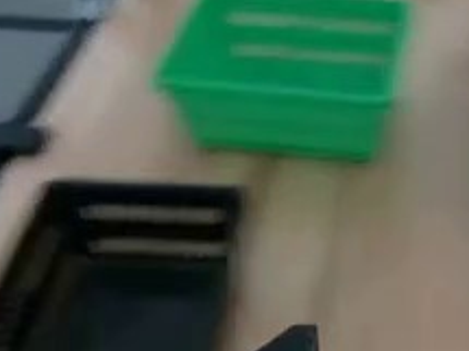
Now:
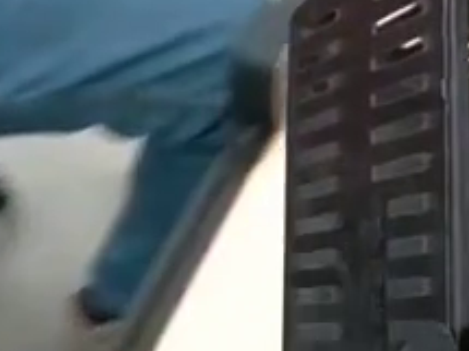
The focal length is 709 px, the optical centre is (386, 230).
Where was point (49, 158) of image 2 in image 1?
out of view
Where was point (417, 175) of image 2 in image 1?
moved
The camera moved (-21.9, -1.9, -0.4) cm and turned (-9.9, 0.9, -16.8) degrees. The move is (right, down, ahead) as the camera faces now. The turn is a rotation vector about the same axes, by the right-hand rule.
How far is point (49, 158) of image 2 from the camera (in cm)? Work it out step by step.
Same point in image 1: out of view, so can't triangulate
Depth by eye ≈ 118.7 cm
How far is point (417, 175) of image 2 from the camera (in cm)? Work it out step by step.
Same point in image 1: it moved, so can't triangulate
Depth by eye ≈ 12.2 cm
